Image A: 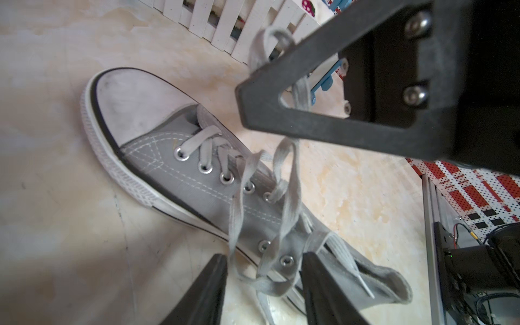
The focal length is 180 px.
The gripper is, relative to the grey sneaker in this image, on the right.
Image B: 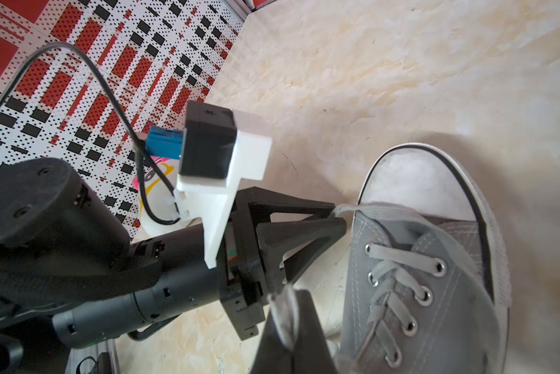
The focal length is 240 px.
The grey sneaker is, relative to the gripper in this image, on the right.
